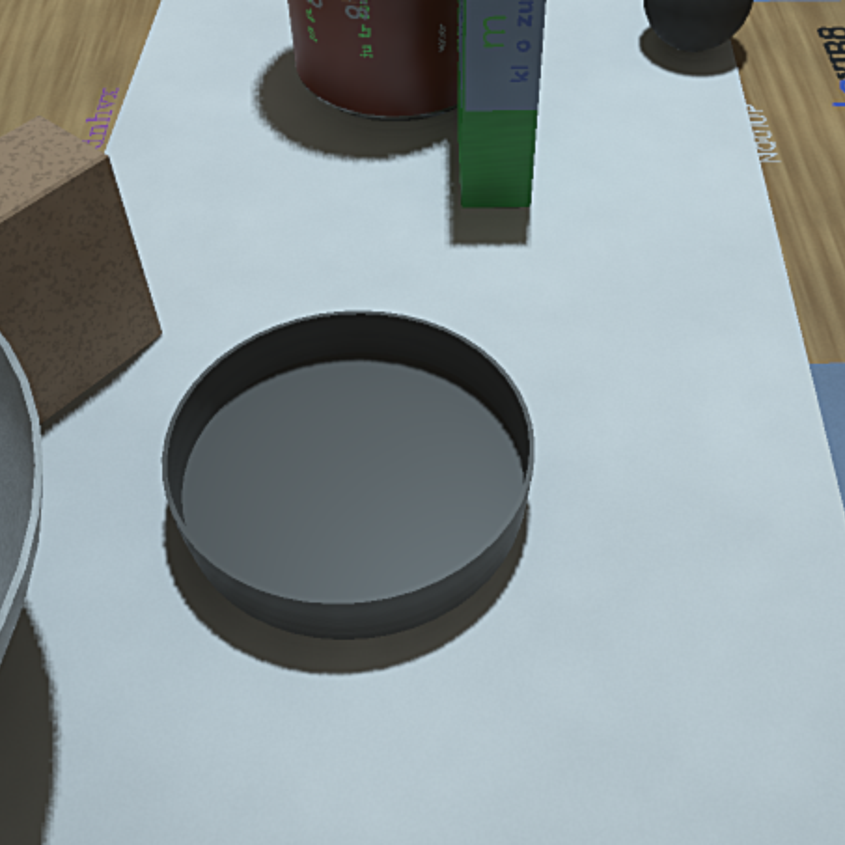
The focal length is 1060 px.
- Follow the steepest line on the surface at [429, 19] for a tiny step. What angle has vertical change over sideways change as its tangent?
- roughly 90 deg
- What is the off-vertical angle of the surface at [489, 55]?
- roughly 0 deg
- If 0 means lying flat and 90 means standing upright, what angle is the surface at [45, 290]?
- roughly 90 deg
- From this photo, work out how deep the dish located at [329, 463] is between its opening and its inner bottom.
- roughly 0.6 inches
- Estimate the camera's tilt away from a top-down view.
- roughly 40 deg
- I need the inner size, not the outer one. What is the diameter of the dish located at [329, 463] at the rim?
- roughly 3.5 inches
